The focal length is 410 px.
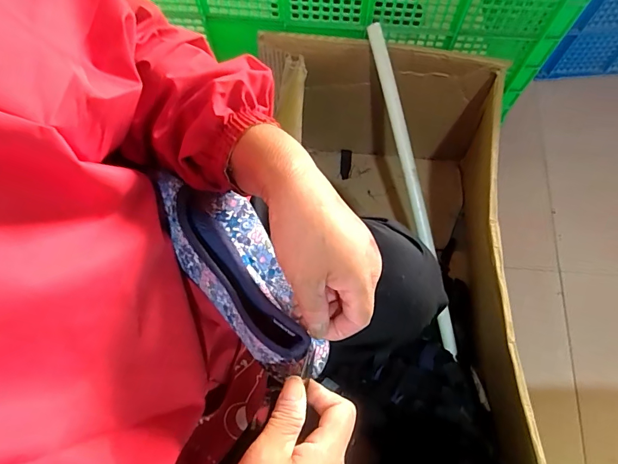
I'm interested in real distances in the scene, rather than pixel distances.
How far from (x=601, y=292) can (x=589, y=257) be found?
0.08m

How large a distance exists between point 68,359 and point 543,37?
0.82m

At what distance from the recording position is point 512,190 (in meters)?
0.95

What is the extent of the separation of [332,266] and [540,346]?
28.71 inches

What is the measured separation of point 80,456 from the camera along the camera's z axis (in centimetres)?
24.6

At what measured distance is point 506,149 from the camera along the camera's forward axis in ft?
3.13

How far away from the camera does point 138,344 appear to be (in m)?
0.32

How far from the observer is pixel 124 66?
0.946 ft

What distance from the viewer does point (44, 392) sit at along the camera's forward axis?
243 millimetres

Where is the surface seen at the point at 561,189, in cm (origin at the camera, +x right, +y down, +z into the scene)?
(57.8, -9.7, 90.7)

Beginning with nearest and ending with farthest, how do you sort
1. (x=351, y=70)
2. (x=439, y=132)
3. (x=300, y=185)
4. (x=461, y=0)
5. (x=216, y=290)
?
(x=300, y=185)
(x=216, y=290)
(x=461, y=0)
(x=351, y=70)
(x=439, y=132)

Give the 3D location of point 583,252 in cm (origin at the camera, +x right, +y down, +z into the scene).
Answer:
(60.4, 4.5, 86.7)

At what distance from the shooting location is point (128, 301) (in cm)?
30.5

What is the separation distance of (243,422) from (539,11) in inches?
29.80

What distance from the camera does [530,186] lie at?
936 mm

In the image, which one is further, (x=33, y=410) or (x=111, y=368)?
(x=111, y=368)

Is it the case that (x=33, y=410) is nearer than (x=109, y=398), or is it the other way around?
(x=33, y=410)

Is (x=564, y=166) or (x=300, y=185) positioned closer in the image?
(x=300, y=185)

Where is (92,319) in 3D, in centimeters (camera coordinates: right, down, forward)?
(-13.8, 5.6, 27.3)

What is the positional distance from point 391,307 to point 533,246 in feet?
2.21

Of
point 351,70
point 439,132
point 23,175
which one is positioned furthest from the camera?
point 439,132

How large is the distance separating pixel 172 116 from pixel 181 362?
199 millimetres

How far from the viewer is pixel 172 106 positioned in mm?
308
